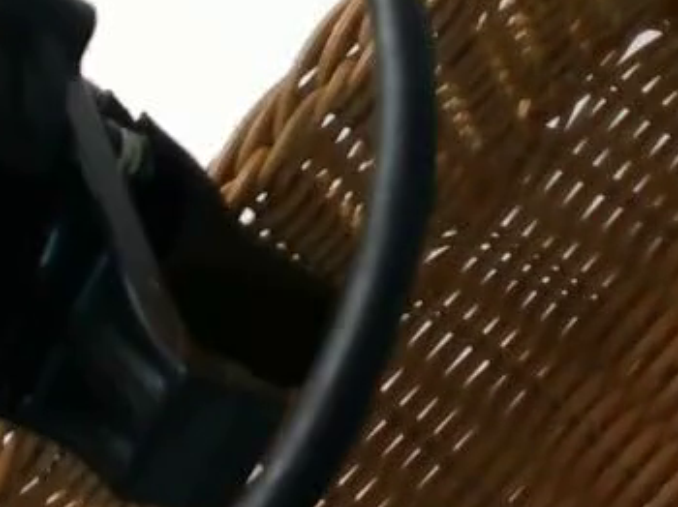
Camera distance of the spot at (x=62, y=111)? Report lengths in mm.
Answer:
171 millimeters
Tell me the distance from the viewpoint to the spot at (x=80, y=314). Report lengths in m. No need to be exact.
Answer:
0.19 meters
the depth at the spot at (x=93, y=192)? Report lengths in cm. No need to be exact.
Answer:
17 centimeters
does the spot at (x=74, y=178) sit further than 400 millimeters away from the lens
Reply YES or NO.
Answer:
NO
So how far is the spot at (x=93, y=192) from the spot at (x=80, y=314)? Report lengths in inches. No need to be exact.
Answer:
1 inch
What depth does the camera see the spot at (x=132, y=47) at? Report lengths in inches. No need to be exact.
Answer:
18 inches
